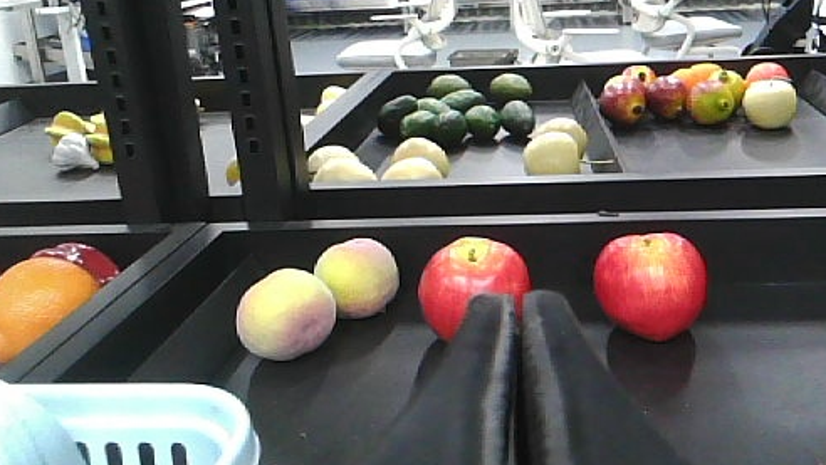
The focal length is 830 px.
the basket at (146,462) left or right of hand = left
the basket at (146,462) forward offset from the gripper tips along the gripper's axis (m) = 0.23
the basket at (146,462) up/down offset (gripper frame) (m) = down by 0.22
